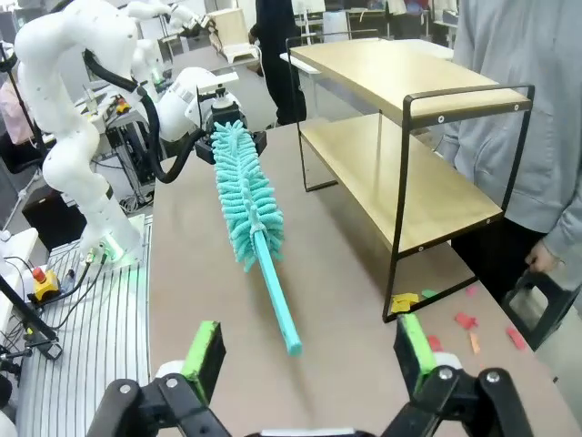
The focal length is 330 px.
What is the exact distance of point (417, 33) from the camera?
3.819 m

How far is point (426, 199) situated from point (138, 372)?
2.198ft

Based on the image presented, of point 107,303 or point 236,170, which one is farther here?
point 107,303

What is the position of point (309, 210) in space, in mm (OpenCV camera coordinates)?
(46, -34, 738)

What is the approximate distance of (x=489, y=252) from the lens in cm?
74.0

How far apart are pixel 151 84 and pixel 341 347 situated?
2295mm

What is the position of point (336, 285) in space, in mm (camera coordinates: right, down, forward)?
(83, 106, 574)

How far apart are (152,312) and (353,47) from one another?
62.3 cm

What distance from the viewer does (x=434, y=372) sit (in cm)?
9.3

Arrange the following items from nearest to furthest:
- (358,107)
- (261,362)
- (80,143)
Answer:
1. (261,362)
2. (80,143)
3. (358,107)

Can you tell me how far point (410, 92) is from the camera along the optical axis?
0.326 m

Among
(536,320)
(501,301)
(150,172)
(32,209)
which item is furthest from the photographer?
(150,172)

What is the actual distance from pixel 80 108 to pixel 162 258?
2384mm

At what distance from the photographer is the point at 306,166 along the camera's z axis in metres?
0.883

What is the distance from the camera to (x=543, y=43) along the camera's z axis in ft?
1.276

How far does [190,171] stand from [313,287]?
57.4 centimetres

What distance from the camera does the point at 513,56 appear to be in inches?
18.25

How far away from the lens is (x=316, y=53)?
51.8 centimetres

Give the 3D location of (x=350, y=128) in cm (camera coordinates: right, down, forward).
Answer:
(13.1, -20.7, 67.1)

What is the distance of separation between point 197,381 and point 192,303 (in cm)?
51.2

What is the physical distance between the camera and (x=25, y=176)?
3.159 meters

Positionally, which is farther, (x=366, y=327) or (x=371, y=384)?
(x=366, y=327)
